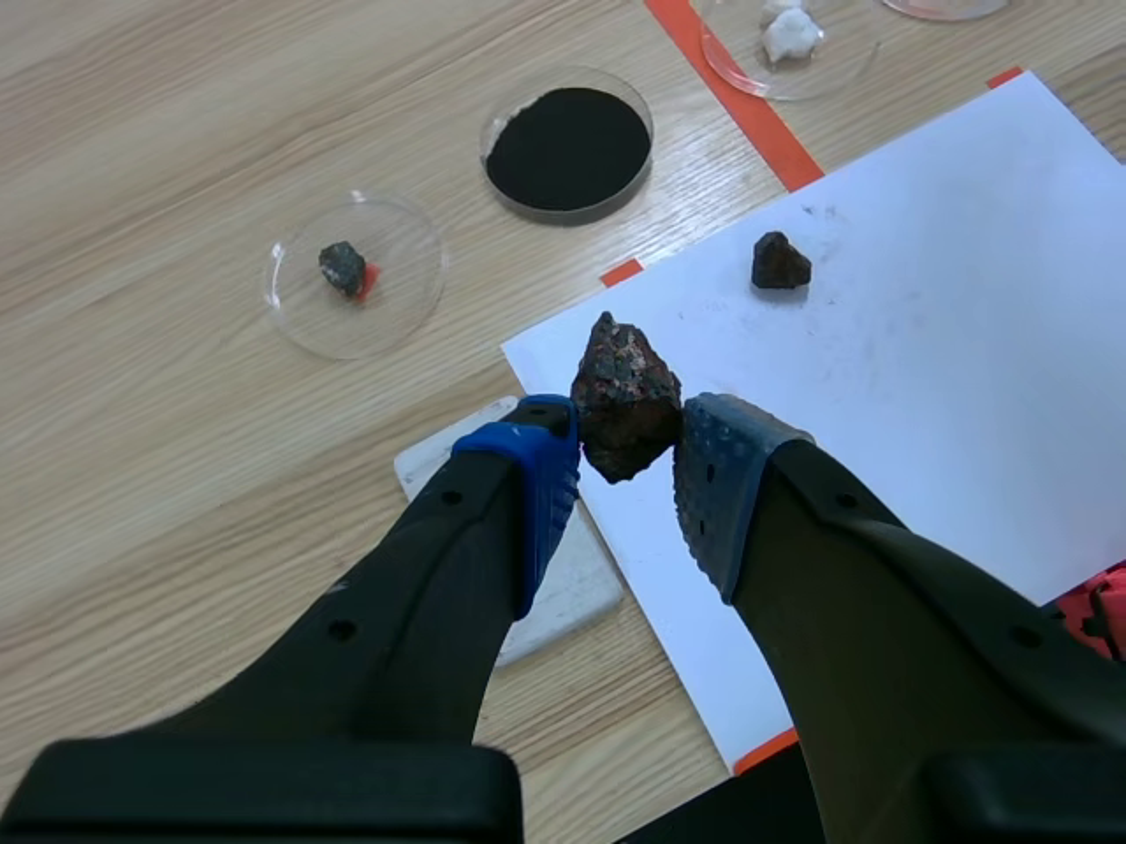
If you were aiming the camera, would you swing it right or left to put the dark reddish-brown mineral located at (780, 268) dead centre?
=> Right.
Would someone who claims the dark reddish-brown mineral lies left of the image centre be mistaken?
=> Yes.
